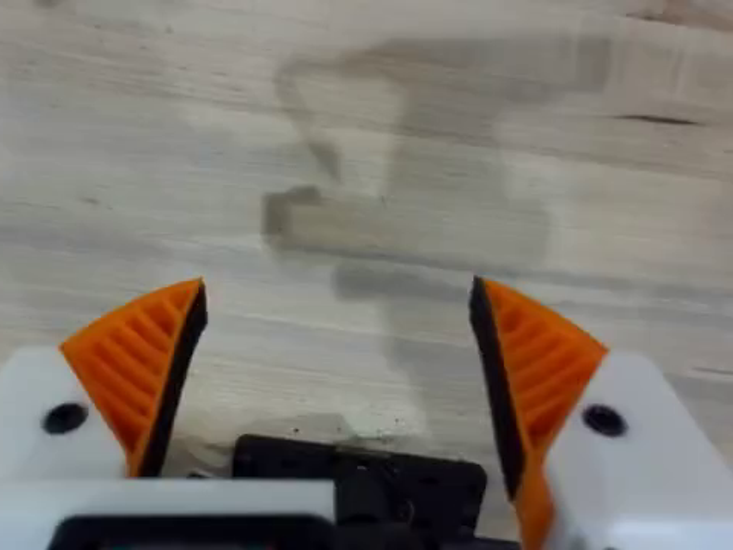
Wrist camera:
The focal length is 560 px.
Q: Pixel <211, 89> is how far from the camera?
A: Approx. 36.3 centimetres
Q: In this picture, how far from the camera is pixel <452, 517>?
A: Approx. 45.3 centimetres
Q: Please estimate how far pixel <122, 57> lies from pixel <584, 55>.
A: Approx. 30.2 centimetres
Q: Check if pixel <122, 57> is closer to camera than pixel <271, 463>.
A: Yes
